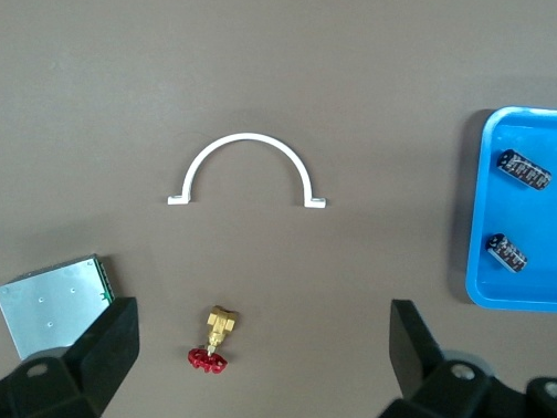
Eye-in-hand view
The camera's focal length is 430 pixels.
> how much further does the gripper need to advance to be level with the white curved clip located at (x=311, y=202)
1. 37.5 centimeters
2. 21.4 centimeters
1
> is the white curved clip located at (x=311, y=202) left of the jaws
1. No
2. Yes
1
